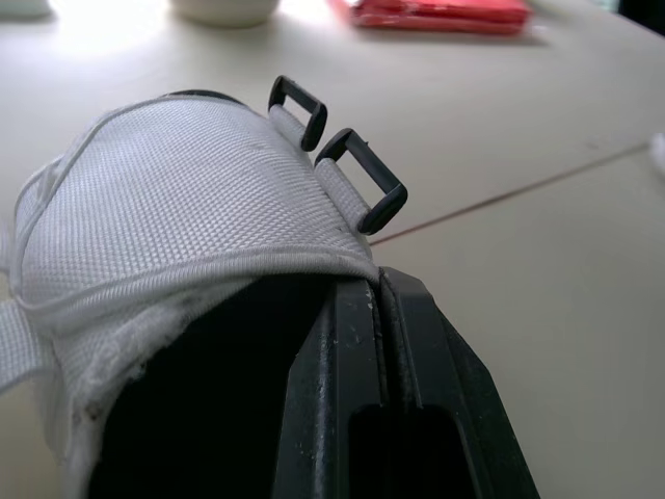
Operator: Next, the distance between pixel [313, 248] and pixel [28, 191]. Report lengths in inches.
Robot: 4.2
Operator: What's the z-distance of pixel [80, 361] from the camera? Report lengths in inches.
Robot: 2.9
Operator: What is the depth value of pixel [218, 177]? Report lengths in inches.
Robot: 3.7
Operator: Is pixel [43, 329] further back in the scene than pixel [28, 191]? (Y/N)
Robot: N
